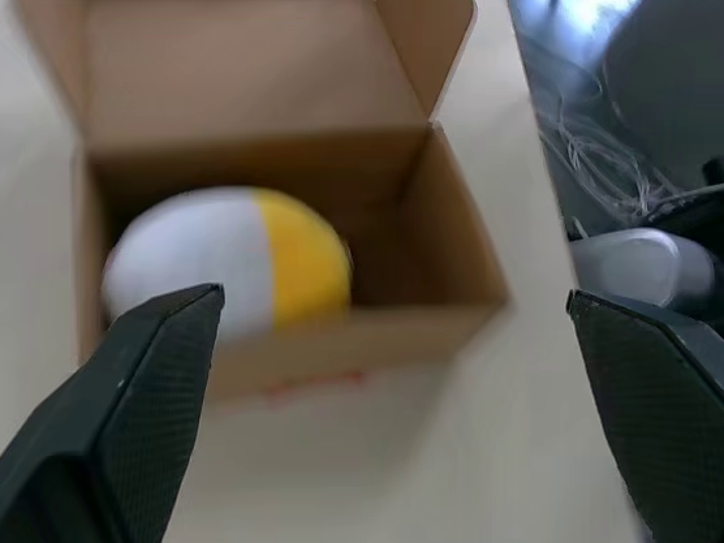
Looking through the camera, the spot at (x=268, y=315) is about twenty centimetres away.
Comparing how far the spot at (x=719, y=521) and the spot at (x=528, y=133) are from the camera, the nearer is the spot at (x=719, y=521).
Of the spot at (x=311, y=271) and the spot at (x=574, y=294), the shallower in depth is the spot at (x=574, y=294).
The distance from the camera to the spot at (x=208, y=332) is nine centimetres.
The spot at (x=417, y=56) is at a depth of twenty-five centimetres.
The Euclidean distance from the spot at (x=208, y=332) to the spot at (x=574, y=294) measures seven centimetres.
